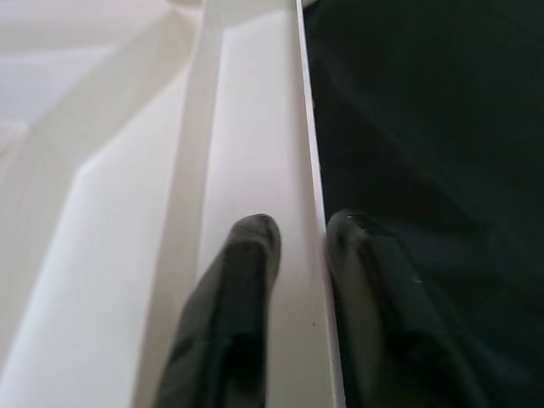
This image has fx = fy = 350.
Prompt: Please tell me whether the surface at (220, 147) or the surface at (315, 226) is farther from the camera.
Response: surface at (220, 147)

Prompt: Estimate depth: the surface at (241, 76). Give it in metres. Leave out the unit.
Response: 0.201

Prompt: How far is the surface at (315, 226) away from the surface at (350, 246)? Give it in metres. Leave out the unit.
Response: 0.045

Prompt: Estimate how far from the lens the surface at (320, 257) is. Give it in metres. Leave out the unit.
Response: 0.116

